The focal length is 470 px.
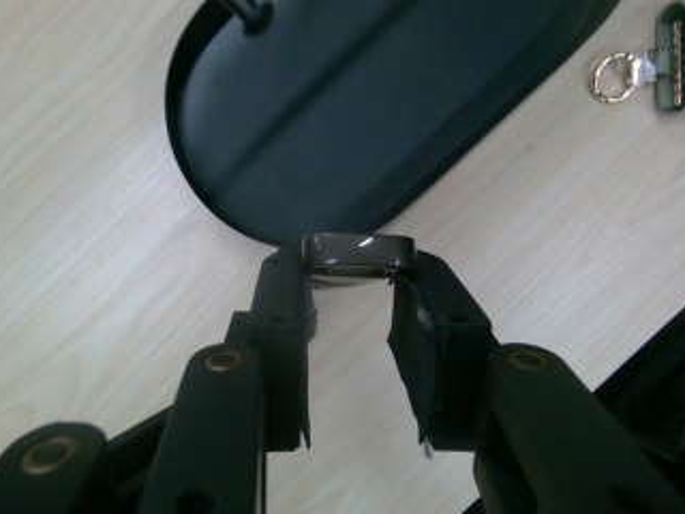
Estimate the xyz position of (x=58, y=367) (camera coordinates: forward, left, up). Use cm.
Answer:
(27.1, 17.4, -6.8)

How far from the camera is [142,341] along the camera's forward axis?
0.908 ft

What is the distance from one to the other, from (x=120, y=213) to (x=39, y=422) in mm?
142

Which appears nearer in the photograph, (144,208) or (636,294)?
(144,208)

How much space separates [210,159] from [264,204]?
0.135ft

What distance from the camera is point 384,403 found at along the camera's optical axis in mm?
302

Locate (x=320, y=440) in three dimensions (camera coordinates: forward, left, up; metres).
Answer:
(0.299, 0.015, -0.118)

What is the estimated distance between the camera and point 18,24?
0.816 feet

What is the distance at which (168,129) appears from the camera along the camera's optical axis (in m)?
0.246

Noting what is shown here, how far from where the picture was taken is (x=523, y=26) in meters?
0.288

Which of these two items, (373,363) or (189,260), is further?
(373,363)

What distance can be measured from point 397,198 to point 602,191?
0.133 m

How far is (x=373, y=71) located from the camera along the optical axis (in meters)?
0.278

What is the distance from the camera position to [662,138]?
309 millimetres

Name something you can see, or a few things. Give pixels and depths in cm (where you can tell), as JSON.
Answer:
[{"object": "tray", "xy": [206, 183], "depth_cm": 27.1}, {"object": "small dark glossy ring", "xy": [356, 253]}]

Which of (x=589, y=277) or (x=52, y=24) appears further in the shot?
(x=589, y=277)

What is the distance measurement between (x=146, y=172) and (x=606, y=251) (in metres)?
0.292

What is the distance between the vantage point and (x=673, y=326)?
0.367 m
